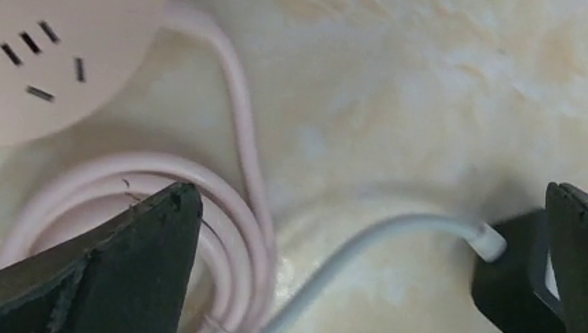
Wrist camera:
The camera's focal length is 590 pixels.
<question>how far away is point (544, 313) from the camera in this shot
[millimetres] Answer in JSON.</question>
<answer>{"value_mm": 243}</answer>
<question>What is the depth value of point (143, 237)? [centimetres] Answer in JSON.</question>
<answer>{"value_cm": 11.9}</answer>
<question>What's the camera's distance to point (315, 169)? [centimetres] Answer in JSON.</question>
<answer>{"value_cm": 25.5}</answer>
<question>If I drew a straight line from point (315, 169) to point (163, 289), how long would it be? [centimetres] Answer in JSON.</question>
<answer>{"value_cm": 13.3}</answer>
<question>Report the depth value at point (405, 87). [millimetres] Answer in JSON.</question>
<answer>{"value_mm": 258}</answer>
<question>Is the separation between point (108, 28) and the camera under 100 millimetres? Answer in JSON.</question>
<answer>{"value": false}</answer>
